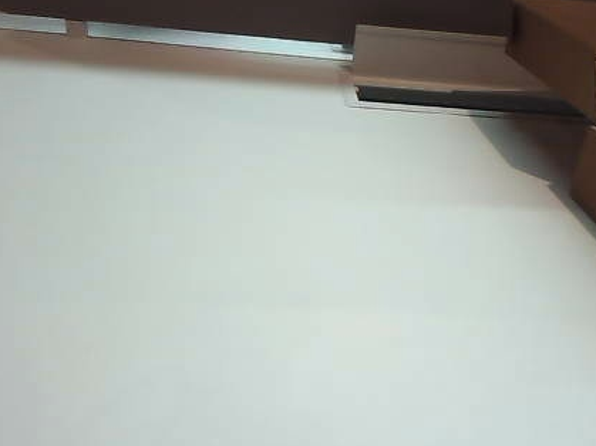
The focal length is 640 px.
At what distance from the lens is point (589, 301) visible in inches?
15.41

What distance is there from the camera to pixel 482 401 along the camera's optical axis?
31.3cm

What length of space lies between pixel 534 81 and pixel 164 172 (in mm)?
464

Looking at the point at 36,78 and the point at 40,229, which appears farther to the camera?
the point at 36,78

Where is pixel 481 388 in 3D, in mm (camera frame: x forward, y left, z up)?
(321, -92, -83)

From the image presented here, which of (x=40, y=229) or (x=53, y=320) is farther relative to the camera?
(x=40, y=229)

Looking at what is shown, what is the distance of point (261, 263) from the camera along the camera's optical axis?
1.309ft

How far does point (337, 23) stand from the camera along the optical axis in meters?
0.744

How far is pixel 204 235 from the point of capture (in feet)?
1.381

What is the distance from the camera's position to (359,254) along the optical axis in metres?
0.415

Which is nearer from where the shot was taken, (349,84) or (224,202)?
(224,202)

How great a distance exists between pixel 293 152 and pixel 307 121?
7.3 centimetres

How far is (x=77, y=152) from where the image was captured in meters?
0.508

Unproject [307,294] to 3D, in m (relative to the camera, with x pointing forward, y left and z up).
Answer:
(0.375, -0.006, -0.042)

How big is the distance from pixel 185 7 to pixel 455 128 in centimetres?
33.8

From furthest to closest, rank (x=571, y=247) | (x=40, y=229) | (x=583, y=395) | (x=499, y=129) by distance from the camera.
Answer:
(x=499, y=129), (x=571, y=247), (x=40, y=229), (x=583, y=395)

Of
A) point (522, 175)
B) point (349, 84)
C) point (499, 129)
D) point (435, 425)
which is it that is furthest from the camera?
point (349, 84)

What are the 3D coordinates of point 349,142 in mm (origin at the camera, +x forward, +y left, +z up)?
(568, -45, 71)

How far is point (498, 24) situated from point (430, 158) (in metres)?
0.282

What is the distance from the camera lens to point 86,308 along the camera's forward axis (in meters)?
0.351

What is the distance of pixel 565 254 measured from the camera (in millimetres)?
436

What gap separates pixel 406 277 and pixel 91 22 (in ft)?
1.750

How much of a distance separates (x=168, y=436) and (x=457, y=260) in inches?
8.74
